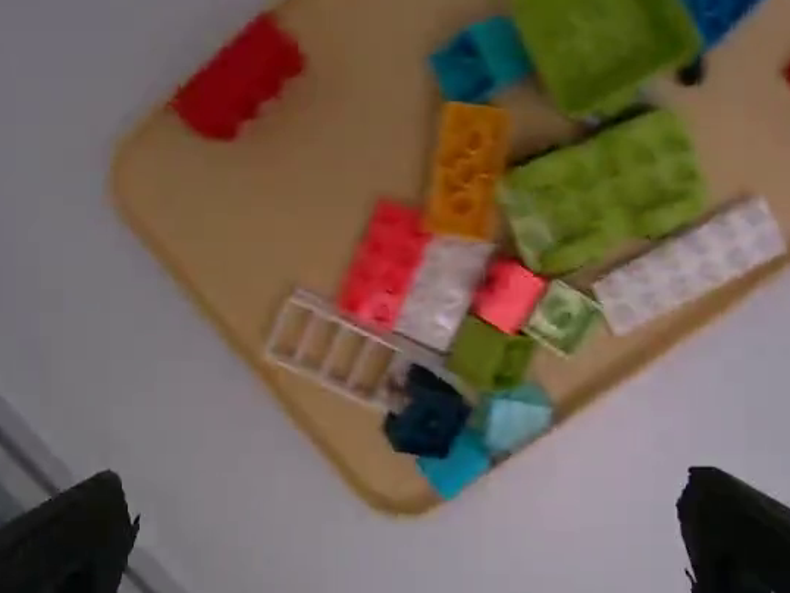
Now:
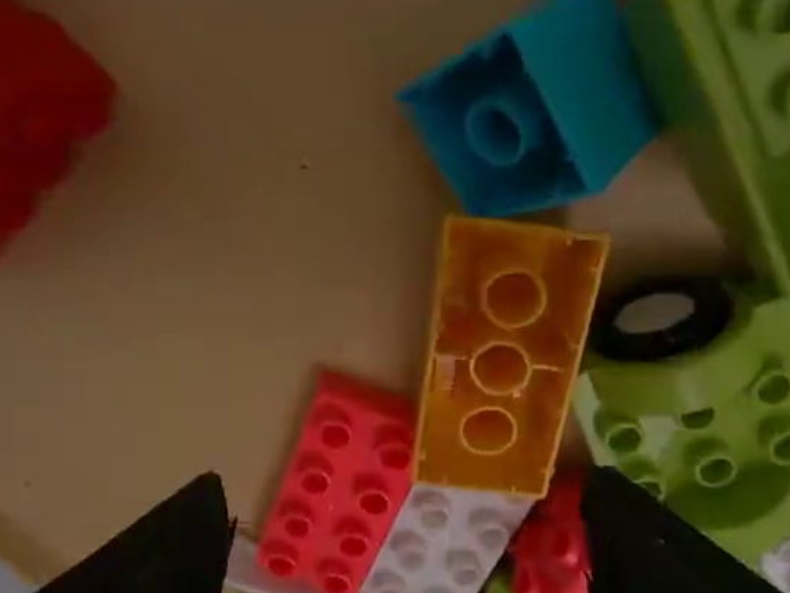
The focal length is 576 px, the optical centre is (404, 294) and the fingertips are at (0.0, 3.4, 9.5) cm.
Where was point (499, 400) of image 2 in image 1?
[467, 190]
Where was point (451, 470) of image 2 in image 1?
[445, 227]
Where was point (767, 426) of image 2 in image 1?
[584, 205]
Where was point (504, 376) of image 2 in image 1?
[470, 179]
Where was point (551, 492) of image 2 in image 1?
[493, 258]
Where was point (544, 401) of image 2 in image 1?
[486, 192]
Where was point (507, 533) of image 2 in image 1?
[473, 284]
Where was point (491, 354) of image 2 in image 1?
[464, 167]
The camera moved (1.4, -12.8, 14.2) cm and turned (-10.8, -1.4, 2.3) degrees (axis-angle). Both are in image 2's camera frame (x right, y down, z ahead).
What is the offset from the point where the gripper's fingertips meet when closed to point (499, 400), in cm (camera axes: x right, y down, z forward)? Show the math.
Match in image 1: (467, 190)
Lens distortion: small
Without the rotation = (467, 190) rotated by (10.8, 1.4, -2.3) degrees = (478, 69)
Shift in y = 69 - 400 = -331 px
Pixels from centre = 69 - 294 = -225 px
Depth = (focal length * move down - pixels from centre * move ahead) / shift = (576 * (-12.8) - (-225) * 14.2) / (-331) = (-7372.8 - (-3195)) / (-331) = -4177.8 / (-331) = 12.6 cm
Right of the camera = (x - centre x) * depth / focal length = (499 - 404) * 12.6 / 576 = 2.1 cm
Down from the camera = (y - centre y) * depth / focal length = (400 - 294) * 12.6 / 576 = 2.3 cm
Offset = (right, down, depth) - fingertips = (2.1, 2.3, 12.6) - (0.0, 3.4, 9.5) = (2.1, -1.1, 3.1) cm
If I closed now, would that point be between the fingertips? no
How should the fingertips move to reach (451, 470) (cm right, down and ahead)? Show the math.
Match in image 1: (445, 227)
Lens distortion: small
Without the rotation = (445, 227) rotated by (10.8, 1.4, -2.3) degrees = (456, 111)
Shift in y = 111 - 470 = -359 px
Pixels from centre = 111 - 294 = -183 px
Depth = (focal length * move down - pixels from centre * move ahead) / shift = (576 * (-12.8) - (-183) * 14.2) / (-359) = (-7372.8 - (-2598.6)) / (-359) = -4774.2 / (-359) = 13.3 cm
Right of the camera = (x - centre x) * depth / focal length = (451 - 404) * 13.3 / 576 = 1.1 cm
Down from the camera = (y - centre y) * depth / focal length = (470 - 294) * 13.3 / 576 = 4.1 cm
Offset = (right, down, depth) - fingertips = (1.1, 4.1, 13.3) - (0.0, 3.4, 9.5) = (1.1, 0.7, 3.8) cm
If I closed now, would that point be between the fingertips? no
